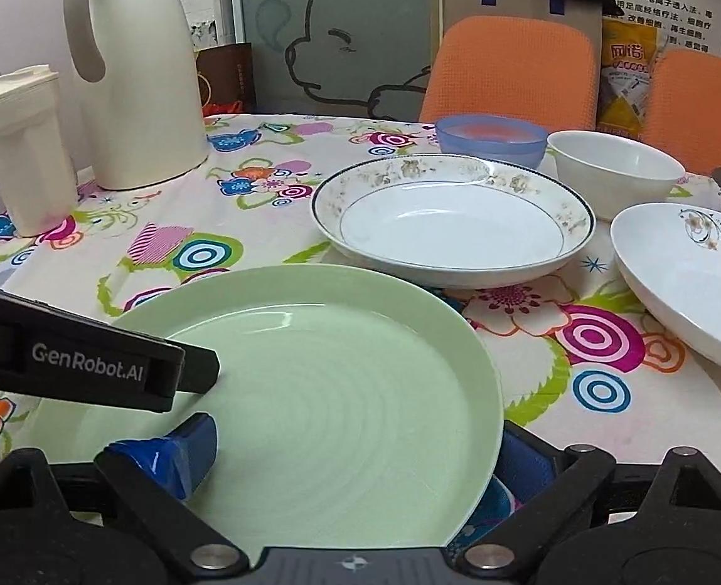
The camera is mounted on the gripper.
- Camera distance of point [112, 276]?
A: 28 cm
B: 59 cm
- A
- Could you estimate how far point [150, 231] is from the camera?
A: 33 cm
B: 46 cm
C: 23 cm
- A
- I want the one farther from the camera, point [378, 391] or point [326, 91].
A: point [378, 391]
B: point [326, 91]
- B
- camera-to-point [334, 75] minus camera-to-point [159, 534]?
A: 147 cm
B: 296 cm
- A
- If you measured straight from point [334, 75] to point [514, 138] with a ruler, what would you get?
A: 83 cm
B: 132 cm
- B
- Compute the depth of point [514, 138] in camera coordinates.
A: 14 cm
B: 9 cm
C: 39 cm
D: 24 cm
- C
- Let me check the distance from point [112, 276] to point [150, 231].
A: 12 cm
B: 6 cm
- B
